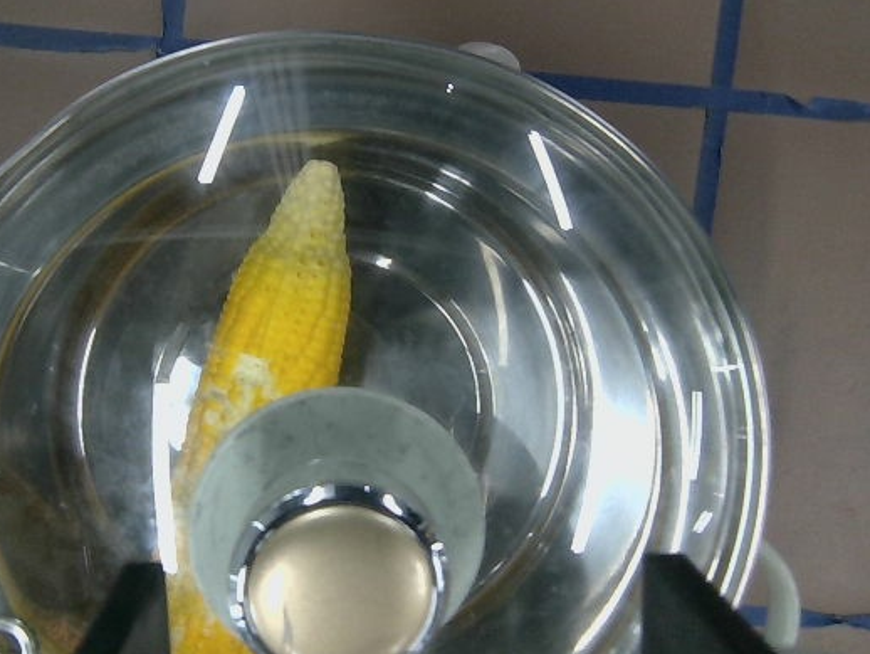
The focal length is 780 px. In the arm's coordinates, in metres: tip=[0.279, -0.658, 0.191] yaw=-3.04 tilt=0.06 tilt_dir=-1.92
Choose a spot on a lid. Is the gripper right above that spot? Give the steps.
Lid: at (474, 261)
Where the gripper would land: (400, 577)
Error right in the image ≈ 0.043 m
Error up in the image ≈ 0.064 m
Image right, in the arm's axes = (cos(yaw), sin(yaw)) = (cos(-3.04), sin(-3.04)) = (-0.995, -0.101)
Image up, in the arm's axes = (-sin(yaw), cos(yaw)) = (0.101, -0.995)
Move = error right × image right + error up × image up = 0.043 × (-0.995, -0.101) + 0.064 × (0.101, -0.995) = (-0.036, -0.068) m
Target = tip + move = (0.279, -0.658) + (-0.036, -0.068) = (0.243, -0.726) m
Distance to move = √((-0.036)² + (-0.068)²) = 0.077 m
Lined up (within 0.02 m)? 0.077 ≥ 0.02, so no
